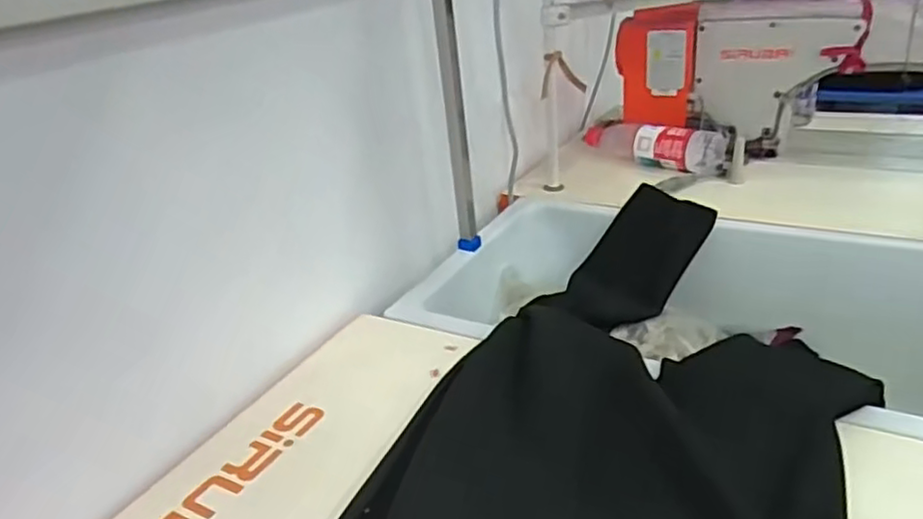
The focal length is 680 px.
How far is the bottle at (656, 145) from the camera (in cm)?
109.5
